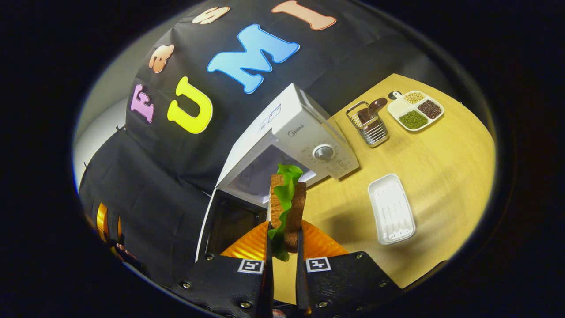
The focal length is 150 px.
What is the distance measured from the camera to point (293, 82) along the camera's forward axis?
505mm

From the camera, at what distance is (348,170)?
0.33m

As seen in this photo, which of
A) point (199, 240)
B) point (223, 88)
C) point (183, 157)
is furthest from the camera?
point (183, 157)

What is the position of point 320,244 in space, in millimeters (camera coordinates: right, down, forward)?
(28, 70, 87)

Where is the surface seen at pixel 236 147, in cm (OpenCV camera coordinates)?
(-17.2, -6.2, 50.9)

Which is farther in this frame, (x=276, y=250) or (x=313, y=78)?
(x=313, y=78)

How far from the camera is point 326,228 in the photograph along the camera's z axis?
1.058ft

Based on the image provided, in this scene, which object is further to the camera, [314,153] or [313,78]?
[313,78]

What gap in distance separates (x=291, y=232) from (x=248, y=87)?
0.62 metres

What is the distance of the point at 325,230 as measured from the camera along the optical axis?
0.32 m

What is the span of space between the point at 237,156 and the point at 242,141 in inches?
3.10

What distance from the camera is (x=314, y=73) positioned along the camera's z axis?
466mm

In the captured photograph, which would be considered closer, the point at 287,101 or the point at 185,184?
the point at 287,101

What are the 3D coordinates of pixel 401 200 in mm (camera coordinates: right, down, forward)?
(231, 85, 196)

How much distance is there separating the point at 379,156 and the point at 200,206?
113.8cm

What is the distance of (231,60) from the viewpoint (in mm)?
424

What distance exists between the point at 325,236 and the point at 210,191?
1.03m

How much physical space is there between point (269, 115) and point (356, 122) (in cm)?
26.3

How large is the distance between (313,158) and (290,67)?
1.496 ft

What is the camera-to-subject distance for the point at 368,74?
42.3cm

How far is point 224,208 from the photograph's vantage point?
0.42 metres

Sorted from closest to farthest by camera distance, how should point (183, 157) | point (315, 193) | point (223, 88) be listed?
point (315, 193)
point (223, 88)
point (183, 157)

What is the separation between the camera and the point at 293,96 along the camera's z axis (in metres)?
0.30
